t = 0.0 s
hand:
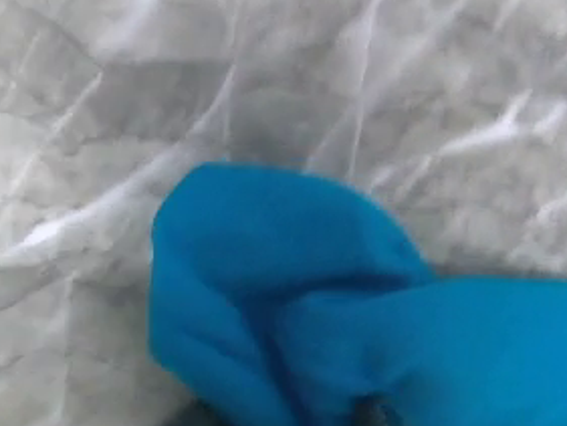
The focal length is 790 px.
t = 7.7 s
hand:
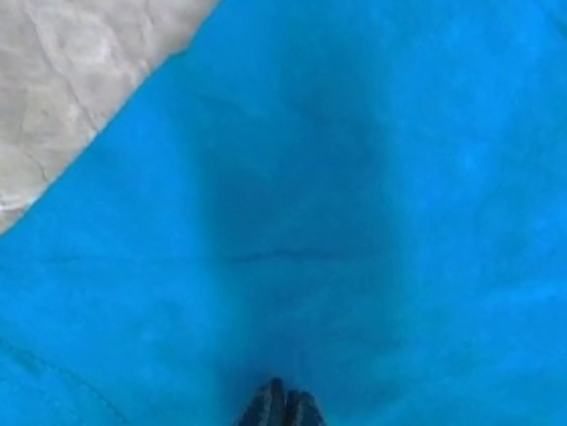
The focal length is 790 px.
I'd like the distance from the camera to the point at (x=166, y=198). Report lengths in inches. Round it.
5
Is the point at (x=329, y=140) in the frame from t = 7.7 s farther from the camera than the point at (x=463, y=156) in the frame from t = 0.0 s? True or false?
false
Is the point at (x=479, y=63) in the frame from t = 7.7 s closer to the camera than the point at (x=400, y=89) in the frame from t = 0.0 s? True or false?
true
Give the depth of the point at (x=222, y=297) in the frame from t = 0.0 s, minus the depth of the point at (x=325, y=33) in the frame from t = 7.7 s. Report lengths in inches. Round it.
1
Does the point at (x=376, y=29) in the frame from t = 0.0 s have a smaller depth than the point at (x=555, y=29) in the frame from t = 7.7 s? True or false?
false
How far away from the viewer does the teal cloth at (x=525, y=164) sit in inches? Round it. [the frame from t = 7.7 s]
5
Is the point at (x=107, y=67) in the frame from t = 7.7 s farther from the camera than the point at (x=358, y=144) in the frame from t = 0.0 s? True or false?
false
